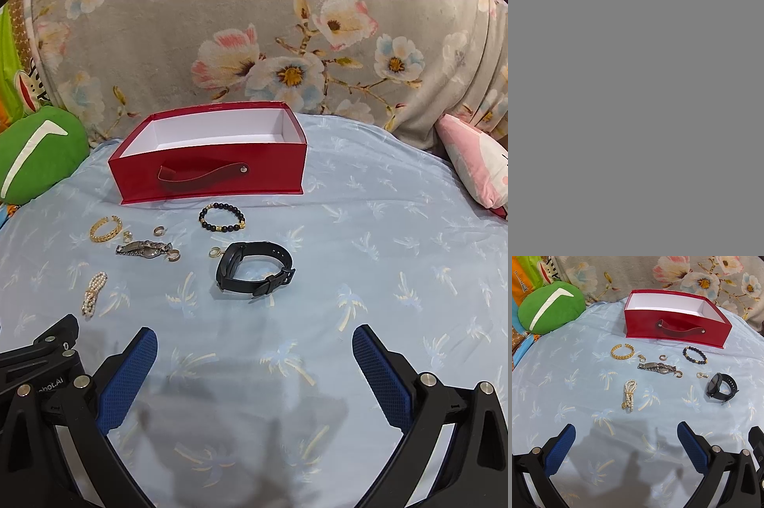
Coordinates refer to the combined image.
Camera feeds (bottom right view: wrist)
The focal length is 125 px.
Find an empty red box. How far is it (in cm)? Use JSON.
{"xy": [675, 326], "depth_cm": 29.2}
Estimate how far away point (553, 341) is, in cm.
40.8
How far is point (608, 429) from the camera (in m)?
0.201
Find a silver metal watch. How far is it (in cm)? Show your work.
Location: (657, 368)
Edges: (639, 363), (676, 371)
Apparent size = √((676 − 639)² + (371 − 363)²) = 38 px
Actual size ≈ 8.4 cm
Distance from the camera = focal length × actual size ÷ apparent size = 125 × 8.4 ÷ 38 = 27.6 cm
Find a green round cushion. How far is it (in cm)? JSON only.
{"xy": [550, 308], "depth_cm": 42.0}
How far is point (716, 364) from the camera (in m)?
0.264
